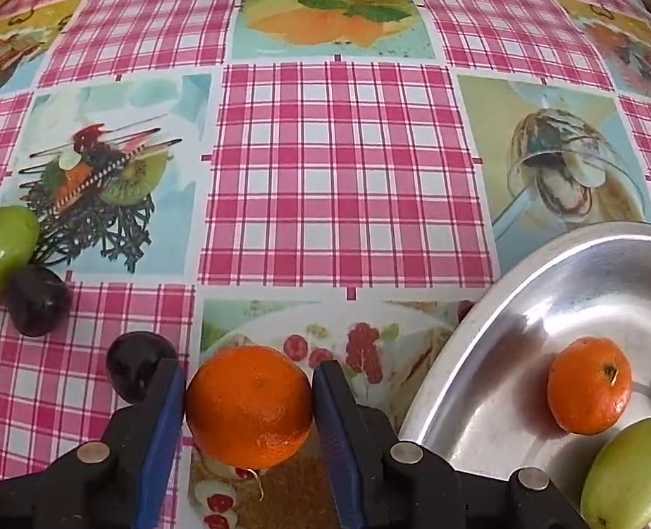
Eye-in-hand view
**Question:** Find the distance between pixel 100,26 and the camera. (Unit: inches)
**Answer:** Close to 9.3 inches.

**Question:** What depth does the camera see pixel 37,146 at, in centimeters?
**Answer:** 19.6 centimeters or so.

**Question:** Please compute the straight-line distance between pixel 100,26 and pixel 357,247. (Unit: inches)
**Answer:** That's roughly 9.2 inches.

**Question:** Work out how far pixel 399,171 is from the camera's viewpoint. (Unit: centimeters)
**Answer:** It's about 19.2 centimeters away.

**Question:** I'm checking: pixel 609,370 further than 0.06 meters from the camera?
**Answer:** yes

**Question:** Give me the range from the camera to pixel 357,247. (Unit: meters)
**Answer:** Looks like 0.179 meters.

